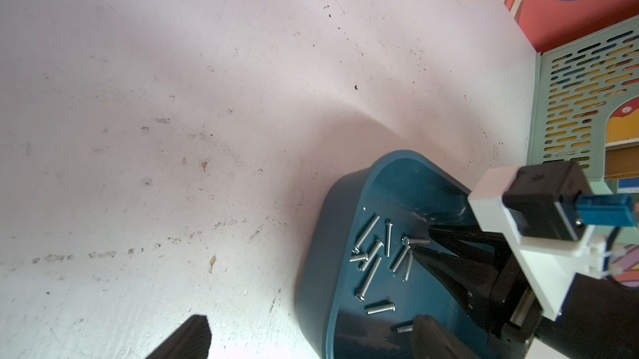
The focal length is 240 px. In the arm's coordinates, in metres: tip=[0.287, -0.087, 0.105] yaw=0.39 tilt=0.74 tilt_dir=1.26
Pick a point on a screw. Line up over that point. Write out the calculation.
Screw: pixel (362, 290)
Going straight down, the gripper lands at: (243, 276)
Error right in the image ≈ 0.111 m
Error up in the image ≈ -0.025 m
Image right, in the arm's axes = (cos(yaw), sin(yaw)) = (cos(0.39), sin(0.39)) = (0.925, 0.380)
Image up, in the arm's axes = (-sin(yaw), cos(yaw)) = (-0.380, 0.925)
Move = error right × image right + error up × image up = 0.111 × (0.925, 0.380) + (-0.025) × (-0.380, 0.925) = (0.112, 0.019) m
Target = tip + move = (0.287, -0.087) + (0.112, 0.019) = (0.399, -0.068) m
Distance to move = √(0.112² + 0.019²) = 0.114 m
Lined up to begin with (within 0.02 m)? 0.114 ≥ 0.02, so no
